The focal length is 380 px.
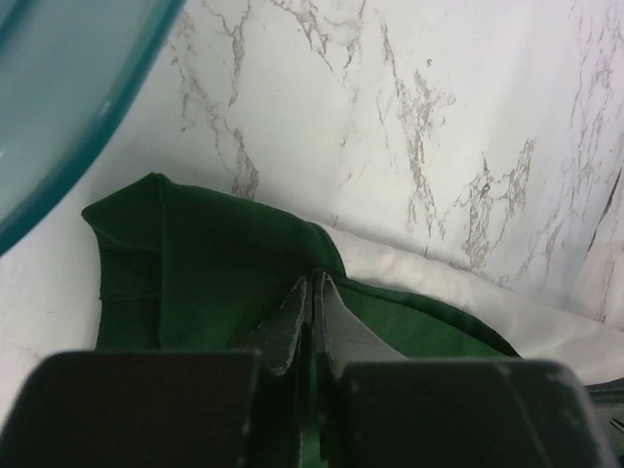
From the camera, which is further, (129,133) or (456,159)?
(456,159)

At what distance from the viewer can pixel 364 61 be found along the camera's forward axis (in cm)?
16.4

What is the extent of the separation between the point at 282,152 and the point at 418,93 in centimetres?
7.9

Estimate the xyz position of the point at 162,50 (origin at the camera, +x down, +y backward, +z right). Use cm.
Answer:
(-6.0, -12.2, -5.0)

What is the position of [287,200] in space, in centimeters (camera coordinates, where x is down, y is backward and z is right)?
(-1.5, -16.2, -1.3)

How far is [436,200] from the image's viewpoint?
21.2cm

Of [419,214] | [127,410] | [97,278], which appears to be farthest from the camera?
[419,214]

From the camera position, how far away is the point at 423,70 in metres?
0.184

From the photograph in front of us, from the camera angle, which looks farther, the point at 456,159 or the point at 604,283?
the point at 604,283

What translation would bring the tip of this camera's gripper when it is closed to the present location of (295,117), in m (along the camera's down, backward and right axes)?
(-0.066, -0.005, -0.007)

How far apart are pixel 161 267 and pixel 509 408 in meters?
0.119

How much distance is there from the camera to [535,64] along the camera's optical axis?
230mm

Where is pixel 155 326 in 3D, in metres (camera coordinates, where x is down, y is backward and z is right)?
(0.032, -0.134, -0.057)

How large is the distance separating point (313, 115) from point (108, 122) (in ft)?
0.250

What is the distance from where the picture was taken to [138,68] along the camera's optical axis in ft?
0.393

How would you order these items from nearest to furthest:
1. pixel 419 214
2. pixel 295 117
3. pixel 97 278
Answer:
pixel 97 278 < pixel 295 117 < pixel 419 214

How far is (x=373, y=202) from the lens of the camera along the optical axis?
0.617 feet

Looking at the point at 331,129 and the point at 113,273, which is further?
the point at 331,129

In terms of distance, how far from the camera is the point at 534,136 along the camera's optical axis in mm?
249

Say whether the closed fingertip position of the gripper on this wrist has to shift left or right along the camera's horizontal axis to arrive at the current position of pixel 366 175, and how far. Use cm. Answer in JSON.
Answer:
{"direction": "right", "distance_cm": 2.5}

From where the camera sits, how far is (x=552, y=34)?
232 millimetres

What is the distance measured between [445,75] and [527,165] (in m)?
0.103

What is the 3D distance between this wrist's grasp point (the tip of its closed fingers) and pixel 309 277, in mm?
13

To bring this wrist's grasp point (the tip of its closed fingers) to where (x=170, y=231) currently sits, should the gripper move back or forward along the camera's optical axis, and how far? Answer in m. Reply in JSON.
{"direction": "back", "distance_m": 0.035}

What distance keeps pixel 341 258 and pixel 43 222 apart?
0.102m

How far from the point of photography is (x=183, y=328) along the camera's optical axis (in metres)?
0.132

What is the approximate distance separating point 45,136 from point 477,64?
199 millimetres
